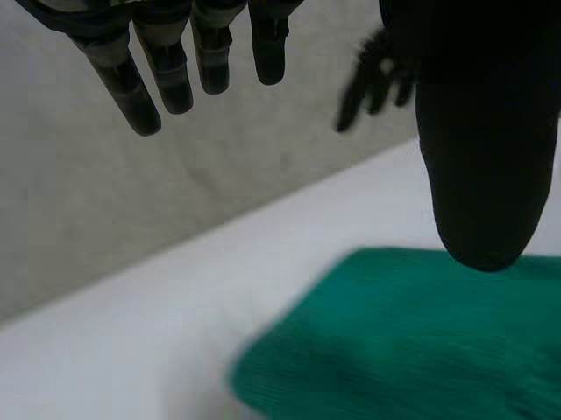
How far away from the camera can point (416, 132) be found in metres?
0.892

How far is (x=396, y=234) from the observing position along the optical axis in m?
0.463

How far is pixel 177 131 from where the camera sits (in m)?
0.626

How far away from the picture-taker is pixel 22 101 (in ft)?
1.701

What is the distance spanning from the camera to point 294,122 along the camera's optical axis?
2.391ft

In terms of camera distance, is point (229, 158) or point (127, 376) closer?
point (127, 376)

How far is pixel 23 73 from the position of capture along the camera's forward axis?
0.515 m

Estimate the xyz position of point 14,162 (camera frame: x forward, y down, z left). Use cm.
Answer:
(52.4, -7.8, 41.0)

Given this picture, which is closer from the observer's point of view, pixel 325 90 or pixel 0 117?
pixel 0 117

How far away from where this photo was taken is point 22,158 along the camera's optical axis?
52.8cm

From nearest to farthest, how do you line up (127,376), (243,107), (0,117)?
(127,376), (0,117), (243,107)

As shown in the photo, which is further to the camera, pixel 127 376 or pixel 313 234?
pixel 313 234

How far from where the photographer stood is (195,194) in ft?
2.149

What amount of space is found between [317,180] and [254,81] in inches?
9.80

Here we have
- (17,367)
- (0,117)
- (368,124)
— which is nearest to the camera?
(17,367)

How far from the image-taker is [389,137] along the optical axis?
2.795 feet

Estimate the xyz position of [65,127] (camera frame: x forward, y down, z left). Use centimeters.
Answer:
(54.7, -13.8, 34.7)

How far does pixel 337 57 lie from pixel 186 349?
2.189ft

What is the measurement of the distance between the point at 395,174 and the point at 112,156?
0.527 metres

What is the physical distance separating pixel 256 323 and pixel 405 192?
360 mm

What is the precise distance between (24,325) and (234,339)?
15.14 inches

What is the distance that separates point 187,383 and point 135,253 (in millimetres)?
365

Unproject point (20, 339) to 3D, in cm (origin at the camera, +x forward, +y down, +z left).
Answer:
(48.1, 18.0, 36.8)
